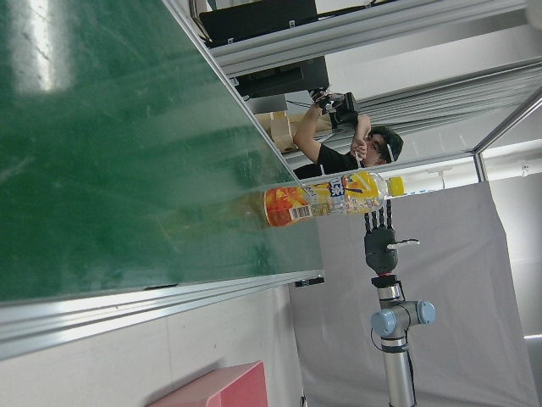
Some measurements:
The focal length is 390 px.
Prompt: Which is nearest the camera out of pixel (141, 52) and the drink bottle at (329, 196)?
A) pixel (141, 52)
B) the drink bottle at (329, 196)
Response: A

